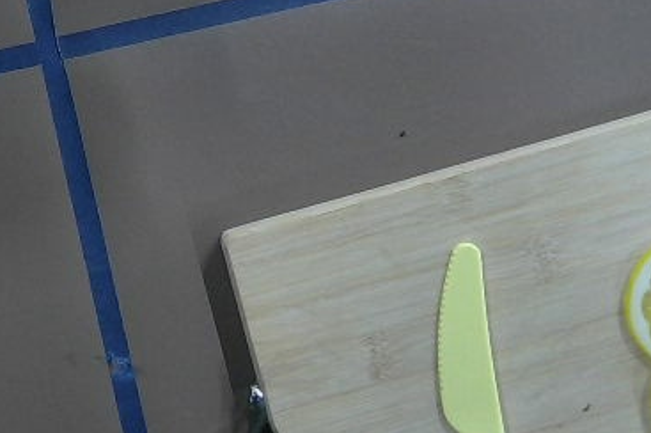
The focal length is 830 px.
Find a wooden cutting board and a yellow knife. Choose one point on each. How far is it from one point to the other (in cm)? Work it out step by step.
Wooden cutting board: at (336, 281), depth ≈ 33.2 cm
Yellow knife: at (470, 398), depth ≈ 33.1 cm
Gap in the image plane ≈ 7.1 cm
Depth gap = 33.2 − 33.1 = 0.1 cm
Distance = √(gap in the image plane² + depth gap²) = √(7.1² + 0.1²) = 7.1 cm
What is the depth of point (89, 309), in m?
0.34
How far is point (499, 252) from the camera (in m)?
0.33
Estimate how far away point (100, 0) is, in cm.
34.5
